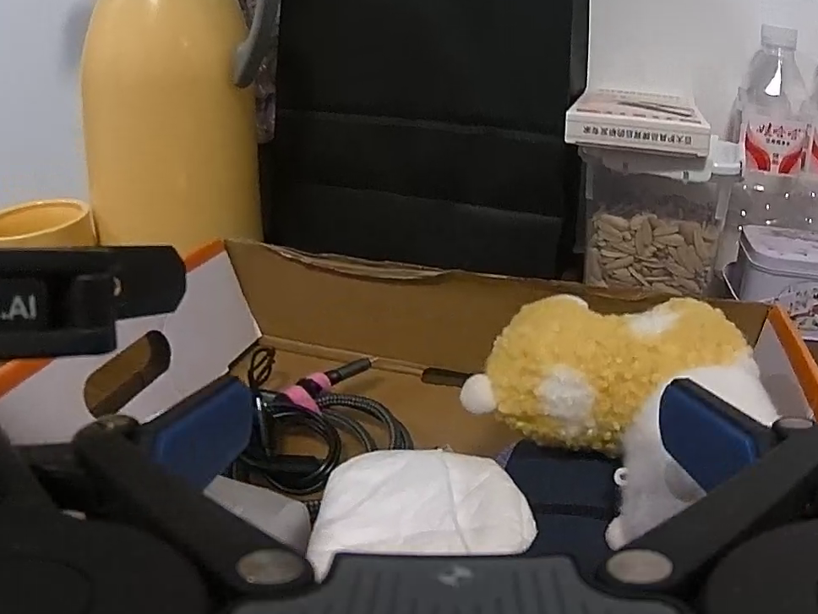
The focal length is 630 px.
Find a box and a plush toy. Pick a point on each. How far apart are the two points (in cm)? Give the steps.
Box: at (430, 327), depth ≈ 35.3 cm
Plush toy: at (571, 373), depth ≈ 21.4 cm
Gap across the image ≈ 5.5 cm
Depth gap = 35.3 - 21.4 = 13.9 cm
Straight-line distance = sqrt(gap across the image^2 + depth gap^2) = sqrt(5.5^2 + 13.9^2) = 14.9 cm
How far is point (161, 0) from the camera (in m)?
0.377
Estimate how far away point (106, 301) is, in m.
0.100
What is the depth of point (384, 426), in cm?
30.2
